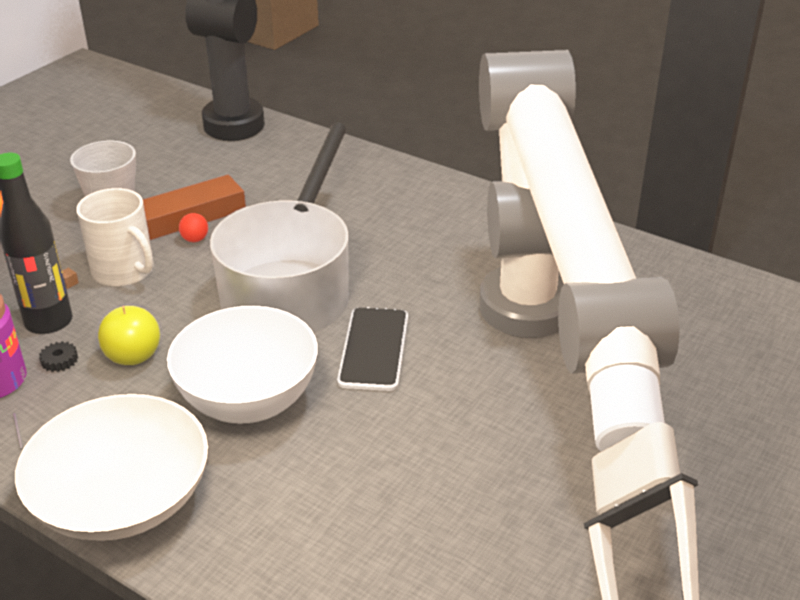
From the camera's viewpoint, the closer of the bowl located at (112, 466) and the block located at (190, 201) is the bowl.
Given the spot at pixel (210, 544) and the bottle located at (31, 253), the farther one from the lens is the bottle located at (31, 253).
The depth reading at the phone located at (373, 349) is 128 centimeters.
